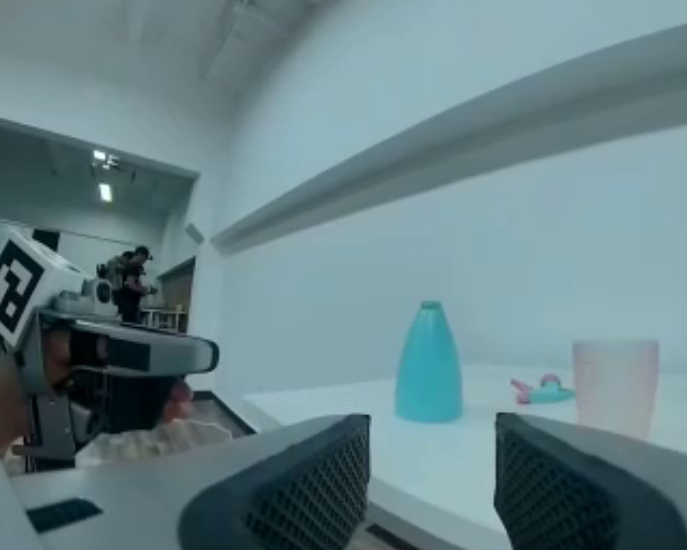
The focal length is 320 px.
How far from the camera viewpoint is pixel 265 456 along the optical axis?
81mm

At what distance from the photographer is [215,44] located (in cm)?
290.5

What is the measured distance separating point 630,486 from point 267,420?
424 mm

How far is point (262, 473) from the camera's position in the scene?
72 mm

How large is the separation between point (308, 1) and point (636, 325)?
303.4 cm

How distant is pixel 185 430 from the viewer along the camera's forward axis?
2.26 m

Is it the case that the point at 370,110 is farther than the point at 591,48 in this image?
Yes

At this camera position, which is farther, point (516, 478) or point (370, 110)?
point (370, 110)

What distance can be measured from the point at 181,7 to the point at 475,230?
11.261ft

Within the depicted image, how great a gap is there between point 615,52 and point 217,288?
3379 millimetres

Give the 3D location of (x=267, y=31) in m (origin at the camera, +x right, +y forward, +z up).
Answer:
(-0.808, 2.587, 2.182)

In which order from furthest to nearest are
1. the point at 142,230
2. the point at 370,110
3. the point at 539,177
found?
the point at 142,230
the point at 370,110
the point at 539,177

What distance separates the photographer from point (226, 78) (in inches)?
130.13

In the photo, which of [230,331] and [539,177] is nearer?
[539,177]

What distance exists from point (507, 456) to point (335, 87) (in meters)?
1.82

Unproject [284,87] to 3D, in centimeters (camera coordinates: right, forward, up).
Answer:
(-49.8, 227.8, 139.3)

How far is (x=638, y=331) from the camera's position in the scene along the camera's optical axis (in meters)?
0.52

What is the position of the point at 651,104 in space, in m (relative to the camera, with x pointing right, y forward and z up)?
(0.740, 0.504, 0.435)

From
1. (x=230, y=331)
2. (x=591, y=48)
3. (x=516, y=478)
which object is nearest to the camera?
(x=516, y=478)

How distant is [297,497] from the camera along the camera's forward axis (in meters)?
0.07

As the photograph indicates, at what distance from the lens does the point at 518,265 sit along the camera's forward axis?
0.80 metres

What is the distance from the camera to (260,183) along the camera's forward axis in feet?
7.32

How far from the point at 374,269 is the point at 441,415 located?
3.281 feet
